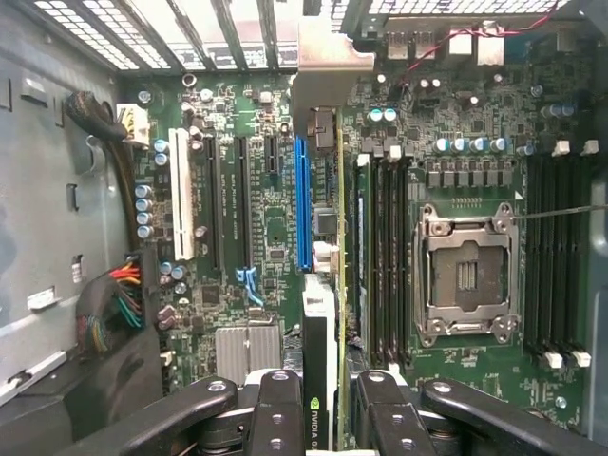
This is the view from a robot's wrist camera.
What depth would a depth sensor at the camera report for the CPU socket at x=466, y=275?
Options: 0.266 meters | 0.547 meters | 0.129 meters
0.266 meters

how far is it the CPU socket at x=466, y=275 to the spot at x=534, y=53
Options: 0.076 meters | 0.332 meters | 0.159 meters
0.159 meters

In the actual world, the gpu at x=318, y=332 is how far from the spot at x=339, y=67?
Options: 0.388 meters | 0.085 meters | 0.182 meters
0.085 meters

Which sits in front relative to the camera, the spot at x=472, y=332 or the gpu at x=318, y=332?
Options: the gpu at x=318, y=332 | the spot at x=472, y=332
the gpu at x=318, y=332

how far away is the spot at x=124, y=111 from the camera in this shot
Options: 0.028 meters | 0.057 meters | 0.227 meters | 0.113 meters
0.227 meters

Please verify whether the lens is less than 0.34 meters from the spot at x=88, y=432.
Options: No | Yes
Yes

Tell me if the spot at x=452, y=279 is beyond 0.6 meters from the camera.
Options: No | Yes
No

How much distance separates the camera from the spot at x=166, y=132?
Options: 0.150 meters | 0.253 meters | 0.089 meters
0.253 meters

